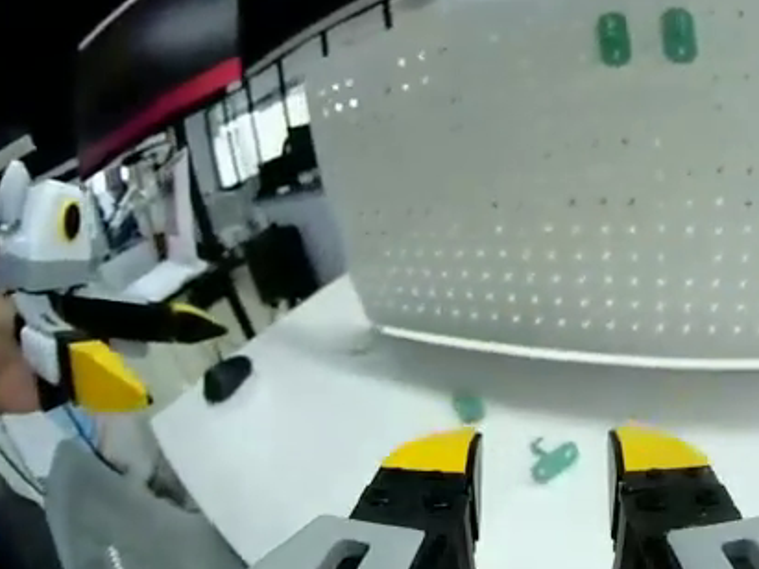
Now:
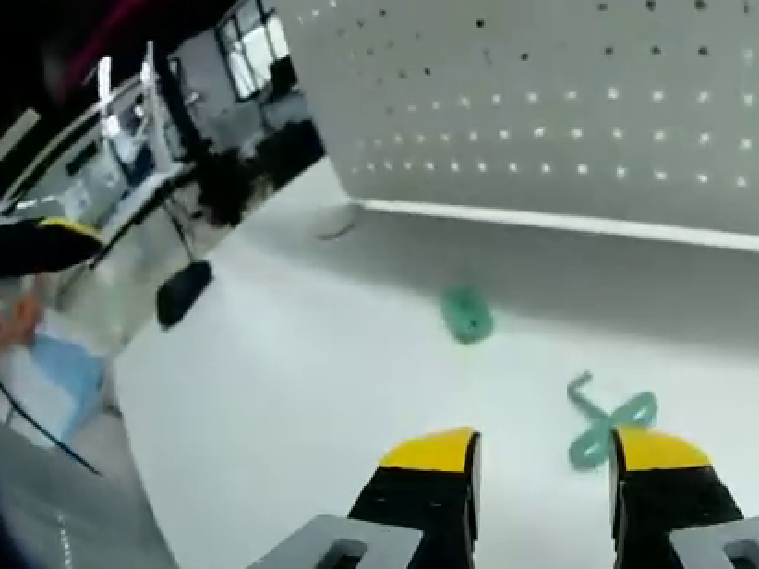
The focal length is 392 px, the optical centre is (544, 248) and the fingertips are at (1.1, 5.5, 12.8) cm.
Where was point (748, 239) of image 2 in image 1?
[681, 360]
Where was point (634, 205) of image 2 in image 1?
[592, 341]
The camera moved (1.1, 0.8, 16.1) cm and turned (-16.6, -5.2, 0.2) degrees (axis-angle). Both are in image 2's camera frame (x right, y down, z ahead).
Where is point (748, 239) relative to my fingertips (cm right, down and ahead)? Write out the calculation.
Same point in image 1: (681, 360)
Lens distortion: too large to triangulate
Depth by eye ≈ 23.3 cm
Right of the camera ≈ 13.4 cm
Down from the camera ≈ -0.6 cm
From the fingertips = (right, down, depth) − fingertips = (13.4, -0.6, 23.3) − (1.1, 5.5, 12.8) = (12.3, -6.1, 10.5) cm
Between the fingers? no
